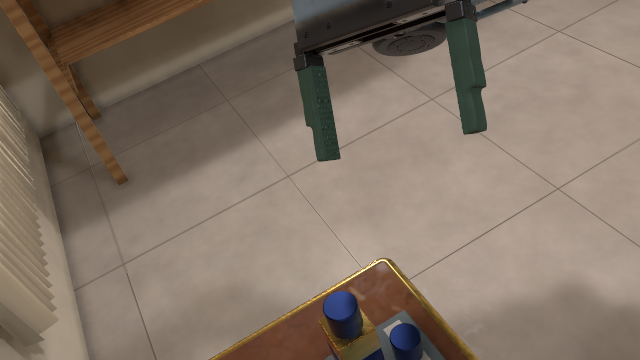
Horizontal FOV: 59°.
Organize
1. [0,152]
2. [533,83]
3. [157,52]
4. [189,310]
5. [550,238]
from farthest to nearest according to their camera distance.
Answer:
[157,52] → [533,83] → [189,310] → [550,238] → [0,152]

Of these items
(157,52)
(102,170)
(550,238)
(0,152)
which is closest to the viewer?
(0,152)

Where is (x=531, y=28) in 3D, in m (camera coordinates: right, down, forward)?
(0.836, -0.599, 2.234)

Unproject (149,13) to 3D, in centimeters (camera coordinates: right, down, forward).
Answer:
(-64.0, -62.4, 212.0)

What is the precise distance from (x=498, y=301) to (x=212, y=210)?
95.6 cm

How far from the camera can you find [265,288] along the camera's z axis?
1602 mm

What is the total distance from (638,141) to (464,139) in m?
0.506

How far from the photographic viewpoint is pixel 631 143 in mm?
1686

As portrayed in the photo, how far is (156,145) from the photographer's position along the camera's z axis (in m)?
2.233

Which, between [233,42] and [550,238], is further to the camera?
[233,42]

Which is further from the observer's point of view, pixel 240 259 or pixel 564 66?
pixel 564 66

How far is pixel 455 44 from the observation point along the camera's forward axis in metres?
0.367

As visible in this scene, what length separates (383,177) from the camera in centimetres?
181.8

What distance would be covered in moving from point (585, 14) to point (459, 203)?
3.626ft

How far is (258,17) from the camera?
8.693 ft

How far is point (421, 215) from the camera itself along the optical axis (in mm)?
1667

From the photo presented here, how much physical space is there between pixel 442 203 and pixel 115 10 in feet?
4.848

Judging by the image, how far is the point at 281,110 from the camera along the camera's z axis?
2.214m

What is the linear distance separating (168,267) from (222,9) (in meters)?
1.312

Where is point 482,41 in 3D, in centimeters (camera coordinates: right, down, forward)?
(64.5, -55.0, 224.5)

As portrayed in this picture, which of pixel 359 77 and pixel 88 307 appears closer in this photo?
pixel 88 307

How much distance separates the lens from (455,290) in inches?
57.47

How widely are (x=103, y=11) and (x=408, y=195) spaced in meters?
1.426
